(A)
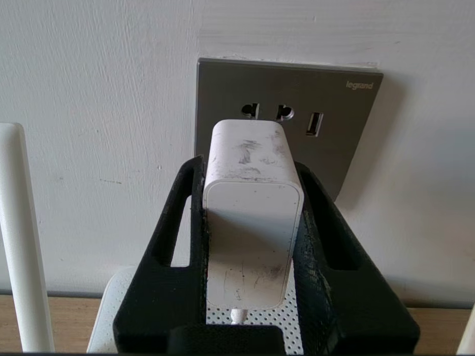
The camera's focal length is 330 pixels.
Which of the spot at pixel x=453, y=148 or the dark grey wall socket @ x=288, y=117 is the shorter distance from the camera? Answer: The dark grey wall socket @ x=288, y=117 is closer to the camera.
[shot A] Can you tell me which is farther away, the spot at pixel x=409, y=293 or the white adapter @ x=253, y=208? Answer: Looks like the spot at pixel x=409, y=293.
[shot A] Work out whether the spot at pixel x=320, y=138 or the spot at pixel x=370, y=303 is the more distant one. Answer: My answer is the spot at pixel x=320, y=138.
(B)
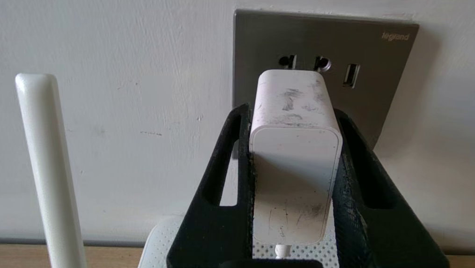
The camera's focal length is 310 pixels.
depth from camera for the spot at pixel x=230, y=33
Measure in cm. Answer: 15.5 cm.
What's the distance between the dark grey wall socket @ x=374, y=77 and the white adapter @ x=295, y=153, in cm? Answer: Roughly 8.4 cm in a straight line.
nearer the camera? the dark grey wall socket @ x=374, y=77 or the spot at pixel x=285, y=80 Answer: The spot at pixel x=285, y=80 is the nearer one.
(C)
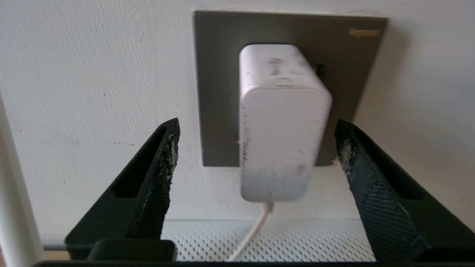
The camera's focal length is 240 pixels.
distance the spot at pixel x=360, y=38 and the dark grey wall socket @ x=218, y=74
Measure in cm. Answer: About 6.8 cm, straight-line.
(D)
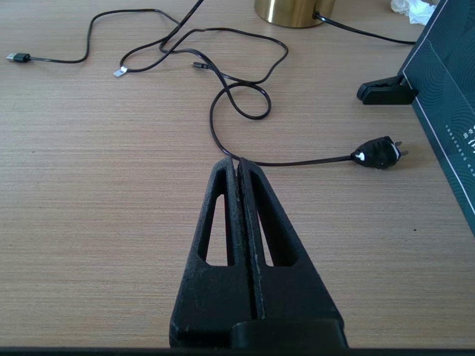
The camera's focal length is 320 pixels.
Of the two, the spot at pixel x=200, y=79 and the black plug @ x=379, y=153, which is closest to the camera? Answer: The black plug @ x=379, y=153, it seems.
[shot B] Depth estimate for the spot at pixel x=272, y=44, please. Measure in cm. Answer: Its depth is about 14.7 cm.
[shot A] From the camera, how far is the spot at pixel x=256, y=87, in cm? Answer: Somewhere near 16.0 cm.
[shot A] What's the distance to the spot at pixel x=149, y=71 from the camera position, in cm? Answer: That's 16.3 cm.
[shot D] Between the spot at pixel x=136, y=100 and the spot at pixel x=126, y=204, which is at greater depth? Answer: The spot at pixel x=136, y=100, I'd say.
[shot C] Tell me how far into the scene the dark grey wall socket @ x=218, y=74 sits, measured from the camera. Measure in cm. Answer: Roughly 12.1 cm.
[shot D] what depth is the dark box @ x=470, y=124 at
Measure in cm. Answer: About 32.7 cm from the camera.
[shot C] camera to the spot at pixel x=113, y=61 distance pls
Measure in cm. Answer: Maybe 12.7 cm.
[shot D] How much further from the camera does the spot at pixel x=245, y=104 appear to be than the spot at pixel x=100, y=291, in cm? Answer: The spot at pixel x=245, y=104 is farther by 13.8 cm.
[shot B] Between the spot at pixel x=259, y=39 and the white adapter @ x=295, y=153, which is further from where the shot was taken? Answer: the spot at pixel x=259, y=39
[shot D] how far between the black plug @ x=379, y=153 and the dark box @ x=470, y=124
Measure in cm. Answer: Somewhere around 8.3 cm.
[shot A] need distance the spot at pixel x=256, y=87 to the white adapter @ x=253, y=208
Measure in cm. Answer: Roughly 8.2 cm in a straight line.
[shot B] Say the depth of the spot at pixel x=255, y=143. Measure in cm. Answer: Roughly 9.8 cm.
